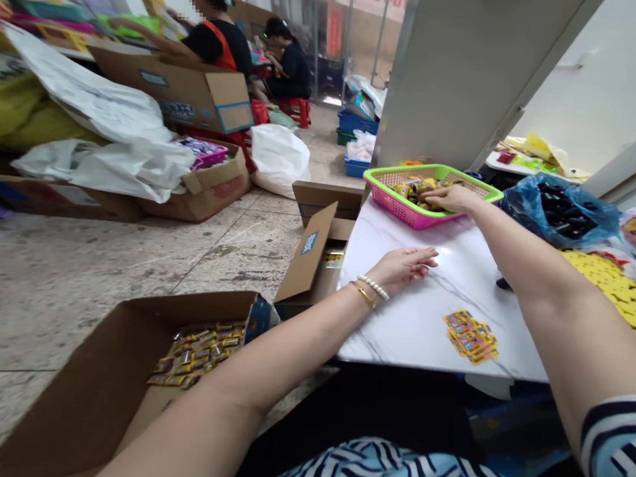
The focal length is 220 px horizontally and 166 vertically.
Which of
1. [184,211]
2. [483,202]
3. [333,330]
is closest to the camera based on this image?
[333,330]

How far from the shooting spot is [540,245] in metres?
0.22

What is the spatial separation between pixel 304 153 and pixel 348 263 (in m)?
1.54

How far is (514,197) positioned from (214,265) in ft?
4.50

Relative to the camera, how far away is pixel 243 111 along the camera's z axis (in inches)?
60.76

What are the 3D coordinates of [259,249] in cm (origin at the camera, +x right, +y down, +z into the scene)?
(-29.4, 8.2, 136.1)

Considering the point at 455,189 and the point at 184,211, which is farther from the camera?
the point at 184,211

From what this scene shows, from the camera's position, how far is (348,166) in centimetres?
184.6

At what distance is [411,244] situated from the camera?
0.45m

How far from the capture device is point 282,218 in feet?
5.12

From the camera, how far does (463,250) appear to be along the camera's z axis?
44.2 centimetres

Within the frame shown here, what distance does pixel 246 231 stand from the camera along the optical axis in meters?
1.48

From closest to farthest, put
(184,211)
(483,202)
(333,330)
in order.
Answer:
(333,330), (483,202), (184,211)

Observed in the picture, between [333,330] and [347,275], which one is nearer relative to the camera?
[333,330]

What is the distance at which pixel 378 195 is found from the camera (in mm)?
524

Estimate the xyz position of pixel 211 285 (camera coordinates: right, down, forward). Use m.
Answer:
(-0.468, 0.295, 1.250)

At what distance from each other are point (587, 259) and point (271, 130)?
1962mm

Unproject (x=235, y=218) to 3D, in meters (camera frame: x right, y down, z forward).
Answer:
(-0.471, -0.164, 1.590)

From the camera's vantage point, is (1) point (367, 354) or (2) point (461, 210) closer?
(1) point (367, 354)

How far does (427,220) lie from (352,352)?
1.130 ft

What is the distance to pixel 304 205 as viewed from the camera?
1155mm

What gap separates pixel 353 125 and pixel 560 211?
2.28 meters

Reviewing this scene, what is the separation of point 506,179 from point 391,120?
81.7cm
